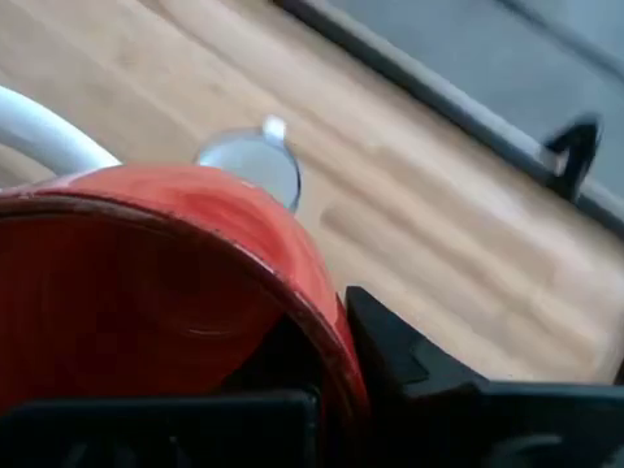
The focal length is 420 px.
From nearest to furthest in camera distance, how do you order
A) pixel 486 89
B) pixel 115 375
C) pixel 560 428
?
pixel 560 428 → pixel 115 375 → pixel 486 89

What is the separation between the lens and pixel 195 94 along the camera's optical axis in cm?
45.0

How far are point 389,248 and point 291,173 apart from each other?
0.512 feet

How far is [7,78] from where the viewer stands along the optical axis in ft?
1.385

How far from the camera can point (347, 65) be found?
0.489 meters

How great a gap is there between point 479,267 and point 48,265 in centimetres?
41.4

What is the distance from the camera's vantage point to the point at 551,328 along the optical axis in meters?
0.437

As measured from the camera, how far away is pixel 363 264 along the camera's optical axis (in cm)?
42.6

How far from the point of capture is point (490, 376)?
1.355 ft

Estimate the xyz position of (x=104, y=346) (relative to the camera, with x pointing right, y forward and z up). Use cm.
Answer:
(-6.4, 12.7, -3.5)

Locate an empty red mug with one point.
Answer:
[102, 312]

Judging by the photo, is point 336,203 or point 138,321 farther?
point 336,203

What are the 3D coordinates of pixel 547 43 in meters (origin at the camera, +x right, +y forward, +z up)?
(0.945, 1.731, 0.765)

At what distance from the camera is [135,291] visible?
5.24 inches

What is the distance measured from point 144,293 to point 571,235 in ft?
1.560

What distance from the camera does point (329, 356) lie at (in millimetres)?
67

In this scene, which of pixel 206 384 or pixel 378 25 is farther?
pixel 378 25

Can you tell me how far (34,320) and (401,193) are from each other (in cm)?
38.9
